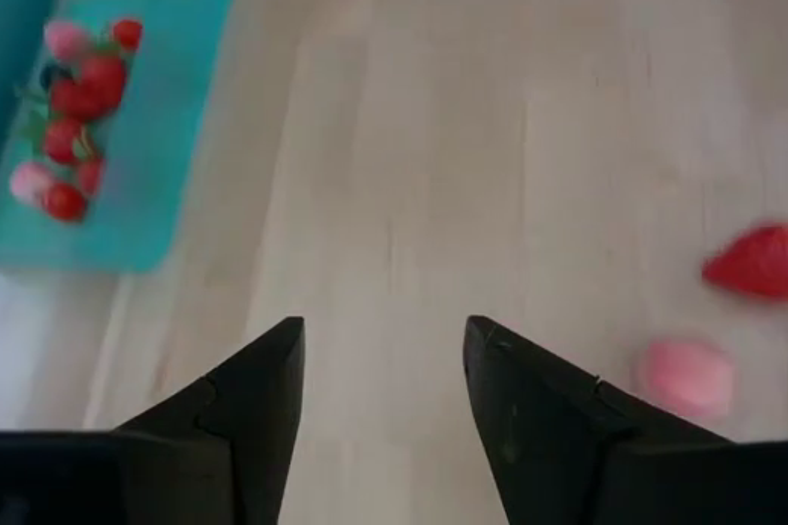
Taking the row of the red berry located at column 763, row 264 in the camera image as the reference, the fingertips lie below it.
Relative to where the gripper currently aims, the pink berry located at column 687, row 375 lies 11.0 cm right and 4.1 cm down.
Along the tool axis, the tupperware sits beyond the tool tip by 18.8 cm.
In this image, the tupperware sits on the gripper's left.
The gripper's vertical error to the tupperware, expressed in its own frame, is 2.0 cm up.
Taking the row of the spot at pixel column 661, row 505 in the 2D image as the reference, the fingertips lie above it.
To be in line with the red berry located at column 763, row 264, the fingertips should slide 14.4 cm right.
